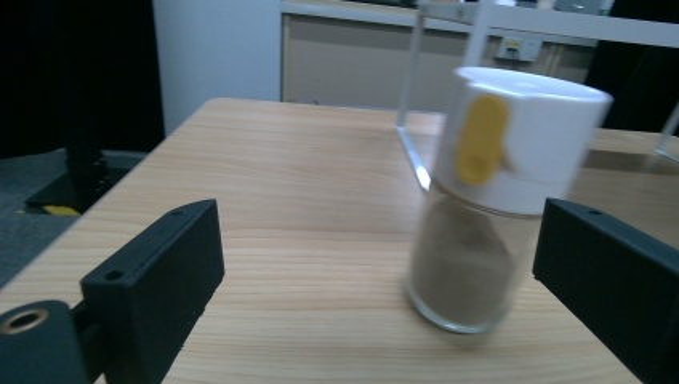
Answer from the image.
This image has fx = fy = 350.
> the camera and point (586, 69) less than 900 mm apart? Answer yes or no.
No
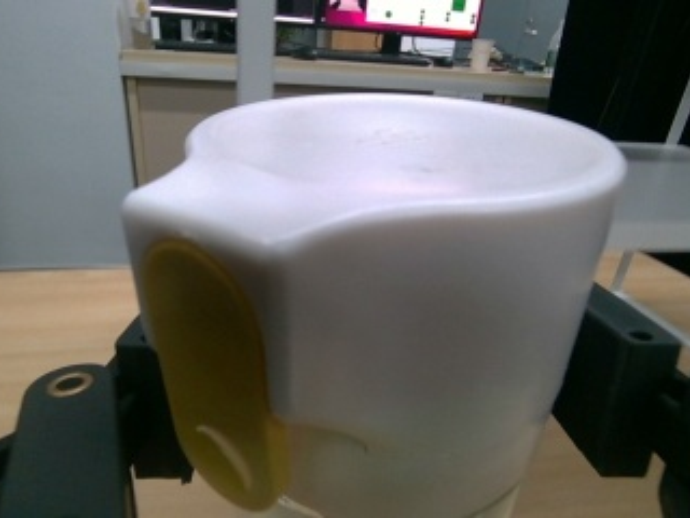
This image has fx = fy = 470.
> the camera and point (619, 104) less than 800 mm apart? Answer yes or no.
No
